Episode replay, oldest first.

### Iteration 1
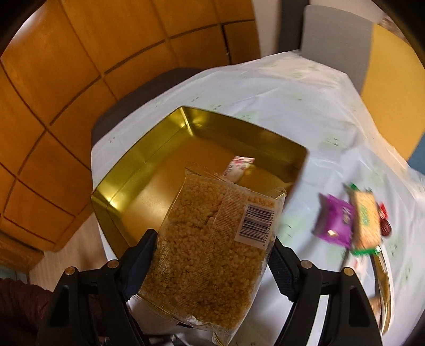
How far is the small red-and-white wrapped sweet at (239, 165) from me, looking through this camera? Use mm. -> 251 mm
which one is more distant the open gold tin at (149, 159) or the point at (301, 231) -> the open gold tin at (149, 159)
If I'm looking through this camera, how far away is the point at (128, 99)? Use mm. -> 590 mm

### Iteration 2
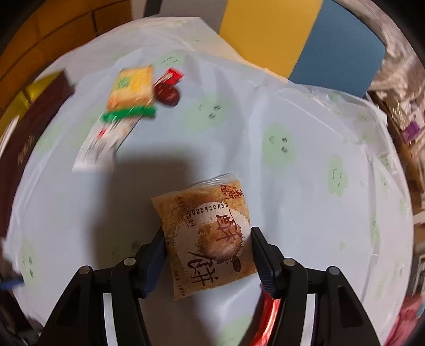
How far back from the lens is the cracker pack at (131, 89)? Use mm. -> 138 mm
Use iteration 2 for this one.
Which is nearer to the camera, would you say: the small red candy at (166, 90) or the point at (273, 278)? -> the point at (273, 278)
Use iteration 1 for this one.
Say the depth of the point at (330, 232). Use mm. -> 158 mm
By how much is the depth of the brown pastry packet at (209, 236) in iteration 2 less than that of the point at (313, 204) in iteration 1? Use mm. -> 97 mm
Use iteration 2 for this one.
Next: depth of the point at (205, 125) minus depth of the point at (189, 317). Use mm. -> 64 mm
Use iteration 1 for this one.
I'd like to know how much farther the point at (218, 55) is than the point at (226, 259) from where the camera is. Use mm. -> 710 mm
